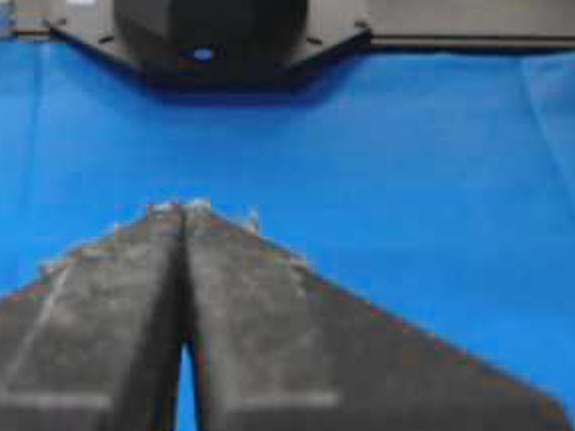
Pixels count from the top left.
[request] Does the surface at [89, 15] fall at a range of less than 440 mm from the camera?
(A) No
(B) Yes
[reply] A
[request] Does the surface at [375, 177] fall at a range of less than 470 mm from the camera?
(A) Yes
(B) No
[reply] B
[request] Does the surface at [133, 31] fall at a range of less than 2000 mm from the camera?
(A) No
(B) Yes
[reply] B
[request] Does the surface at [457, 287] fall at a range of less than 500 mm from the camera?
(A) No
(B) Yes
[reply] A
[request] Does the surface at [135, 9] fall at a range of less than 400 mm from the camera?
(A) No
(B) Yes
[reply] A
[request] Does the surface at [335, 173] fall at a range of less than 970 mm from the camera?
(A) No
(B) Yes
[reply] B
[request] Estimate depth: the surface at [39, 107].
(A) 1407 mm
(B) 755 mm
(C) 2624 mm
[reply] B
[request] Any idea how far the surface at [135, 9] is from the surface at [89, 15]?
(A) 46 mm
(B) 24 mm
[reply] A
